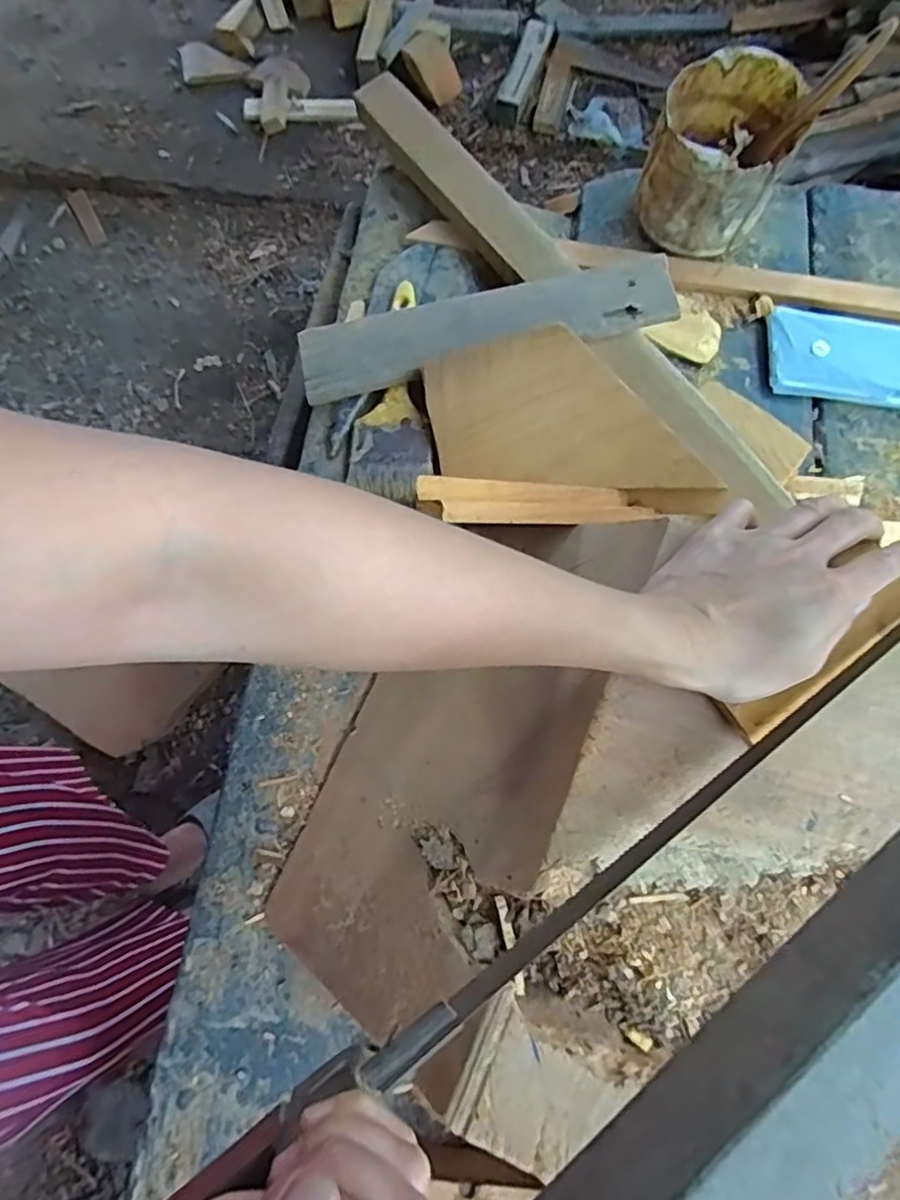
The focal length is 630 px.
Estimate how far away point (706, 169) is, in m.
0.51
